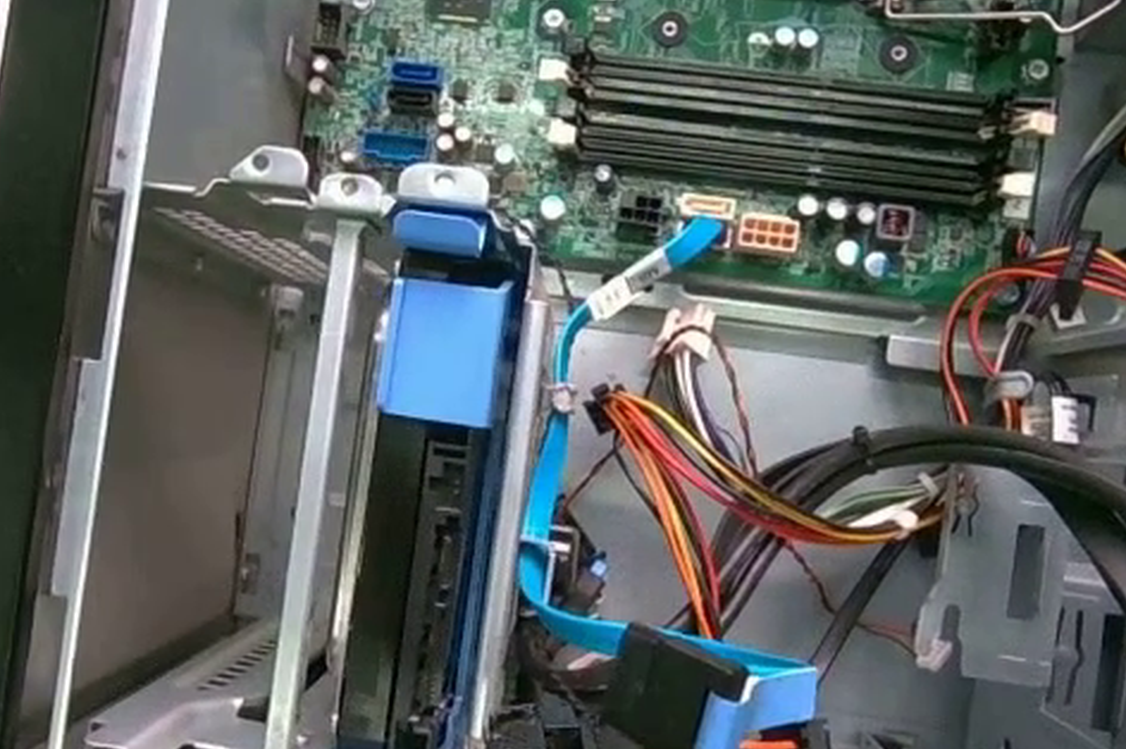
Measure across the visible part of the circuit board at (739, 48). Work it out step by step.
Real span ≈ 24.6 cm
Edge pixels: (320, 27), (1054, 65)
Span in the image = √((1054 - 320)² + (65 - 27)²) = 735 px
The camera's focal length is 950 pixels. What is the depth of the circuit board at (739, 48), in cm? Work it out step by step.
Depth = focal length · real span / span in the image = 950 · 24.6 / 735 = 31.8 cm
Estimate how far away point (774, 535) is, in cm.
27.6
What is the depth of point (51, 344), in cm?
17.2
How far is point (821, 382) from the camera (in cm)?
32.5
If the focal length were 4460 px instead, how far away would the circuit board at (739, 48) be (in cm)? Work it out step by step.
Depth = focal length · real span / span in the image = 4460 · 24.6 / 735 = 149.3 cm
